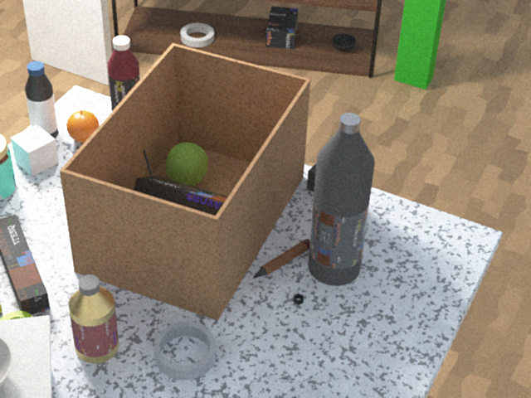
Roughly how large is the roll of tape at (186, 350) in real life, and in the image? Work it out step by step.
True span ≈ 9.1 cm
Edges: (154, 350), (215, 350)
Span in the image = 215 - 154 = 61 px
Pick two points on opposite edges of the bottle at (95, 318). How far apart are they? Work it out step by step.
True span ≈ 6.4 cm
Edges: (71, 321), (115, 316)
Span in the image = √((115 - 71)² + (321 - 316)²) = 44 px
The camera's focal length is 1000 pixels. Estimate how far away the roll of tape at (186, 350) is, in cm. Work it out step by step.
Distance = focal length · true span / span in the image = 1000 · 9.1 / 61 = 149.2 cm
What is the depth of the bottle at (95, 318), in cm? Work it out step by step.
Distance = focal length · true span / span in the image = 1000 · 6.4 / 44 = 145.5 cm
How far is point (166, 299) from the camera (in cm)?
159.7
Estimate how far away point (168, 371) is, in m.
1.487
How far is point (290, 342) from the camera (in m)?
1.551
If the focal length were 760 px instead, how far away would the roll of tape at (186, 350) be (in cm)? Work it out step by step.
Distance = focal length · true span / span in the image = 760 · 9.1 / 61 = 113.4 cm
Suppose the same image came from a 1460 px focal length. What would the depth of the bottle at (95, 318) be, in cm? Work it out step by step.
Distance = focal length · true span / span in the image = 1460 · 6.4 / 44 = 212.4 cm
